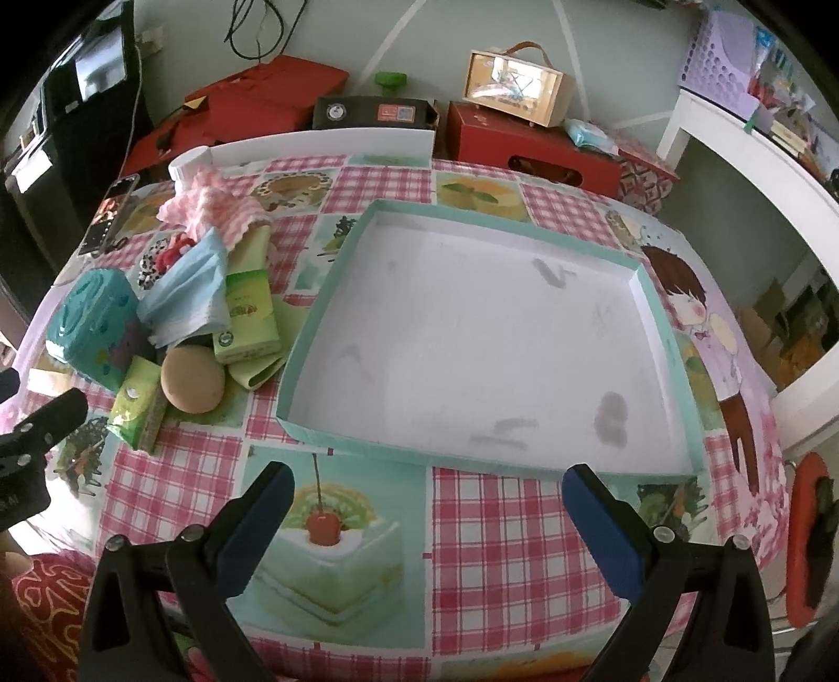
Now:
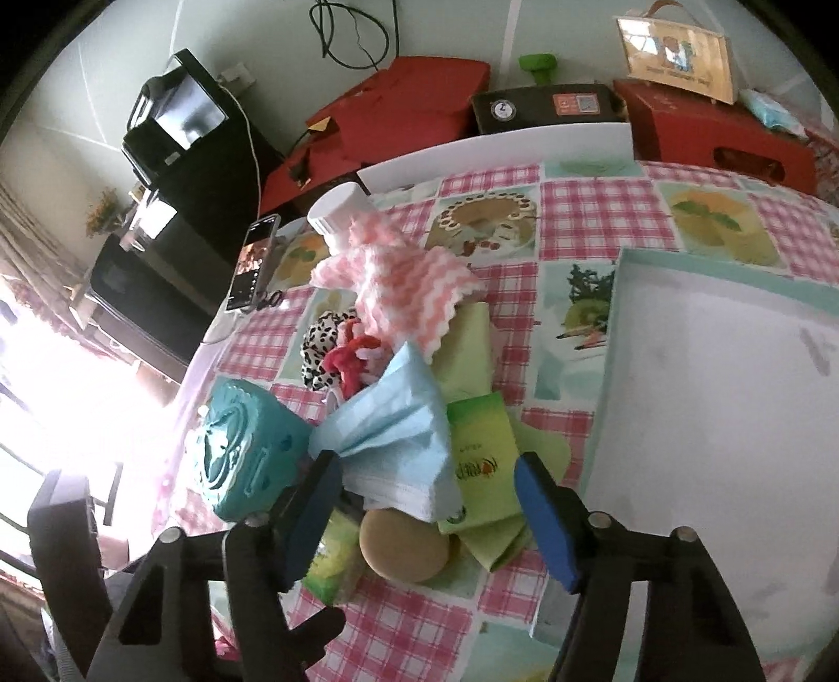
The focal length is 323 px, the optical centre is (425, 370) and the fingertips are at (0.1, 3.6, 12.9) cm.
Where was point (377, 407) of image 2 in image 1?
[188, 260]
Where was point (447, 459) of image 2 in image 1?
[222, 281]
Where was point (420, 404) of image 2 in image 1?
[213, 253]
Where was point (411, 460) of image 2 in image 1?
[201, 292]
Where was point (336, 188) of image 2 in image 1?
[192, 150]
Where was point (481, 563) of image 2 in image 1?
[243, 383]
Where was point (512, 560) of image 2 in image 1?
[267, 385]
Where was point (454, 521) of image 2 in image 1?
[224, 345]
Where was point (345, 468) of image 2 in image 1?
[158, 324]
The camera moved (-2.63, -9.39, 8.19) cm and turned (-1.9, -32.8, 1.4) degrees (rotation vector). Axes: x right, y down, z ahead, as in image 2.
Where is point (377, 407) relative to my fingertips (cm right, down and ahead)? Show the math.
Same point in image 1: (188, 260)
Lens distortion: too large to triangulate
Depth ≈ 14.1 cm
Right of the camera = (x − centre x) × depth / focal length = (377 − 425) × 14.1 / 323 = -2.1 cm
Down from the camera = (y − centre y) × depth / focal length = (407 − 370) × 14.1 / 323 = 1.6 cm
From the fingertips = (right, down, depth) − fingertips = (-2.1, 1.6, 14.1) − (0.1, 3.6, 12.9) = (-2.2, -2.0, 1.2) cm
Would closing now pinch that exact spot? no
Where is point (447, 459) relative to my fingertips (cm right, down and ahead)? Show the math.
Same point in image 1: (222, 281)
Lens distortion: too large to triangulate
Depth ≈ 12.3 cm
Right of the camera = (x − centre x) × depth / focal length = (447 − 425) × 12.3 / 323 = 0.8 cm
Down from the camera = (y − centre y) × depth / focal length = (459 − 370) × 12.3 / 323 = 3.4 cm
From the fingertips = (right, down, depth) − fingertips = (0.8, 3.4, 12.3) − (0.1, 3.6, 12.9) = (0.7, -0.2, -0.6) cm
Would closing now pinch that exact spot? yes
